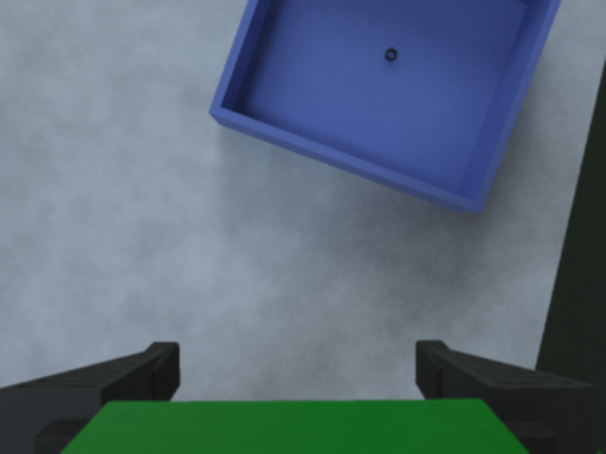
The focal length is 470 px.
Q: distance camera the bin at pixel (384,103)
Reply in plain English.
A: Depth: 16.3 inches.
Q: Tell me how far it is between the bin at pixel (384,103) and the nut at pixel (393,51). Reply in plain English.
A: About 1.8 inches apart.
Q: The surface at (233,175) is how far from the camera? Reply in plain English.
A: That's 16.4 inches.
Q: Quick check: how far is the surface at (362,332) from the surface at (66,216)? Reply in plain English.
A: I get 11.2 inches.
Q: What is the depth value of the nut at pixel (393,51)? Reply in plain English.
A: Depth: 16.1 inches.
